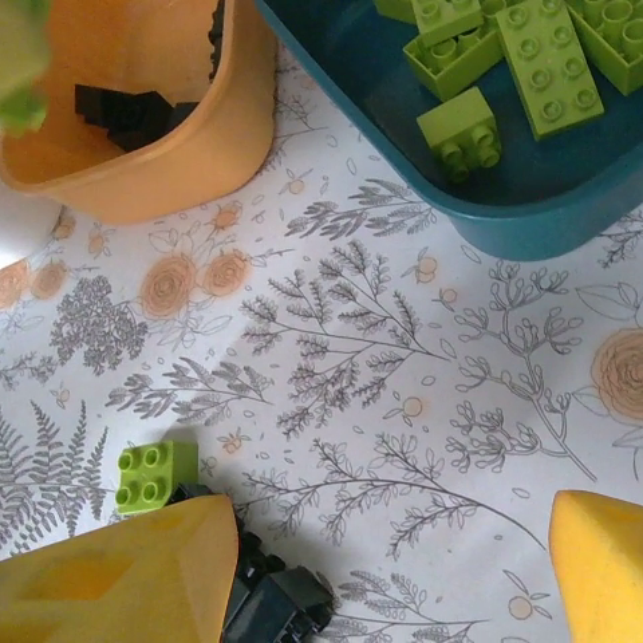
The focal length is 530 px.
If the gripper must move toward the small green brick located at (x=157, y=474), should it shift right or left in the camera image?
left
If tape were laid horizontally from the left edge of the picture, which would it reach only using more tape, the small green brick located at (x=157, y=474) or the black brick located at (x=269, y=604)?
the black brick
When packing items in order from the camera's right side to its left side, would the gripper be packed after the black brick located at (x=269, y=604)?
no
